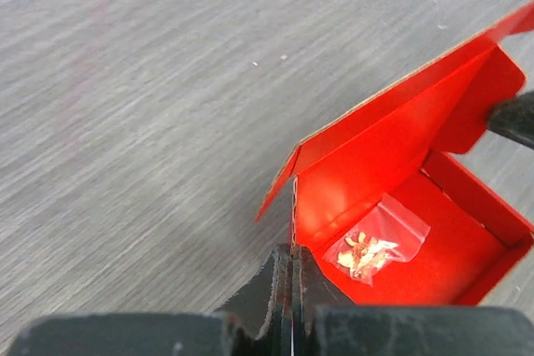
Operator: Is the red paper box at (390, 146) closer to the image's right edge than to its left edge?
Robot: yes
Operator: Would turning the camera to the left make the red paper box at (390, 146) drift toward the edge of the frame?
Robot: yes
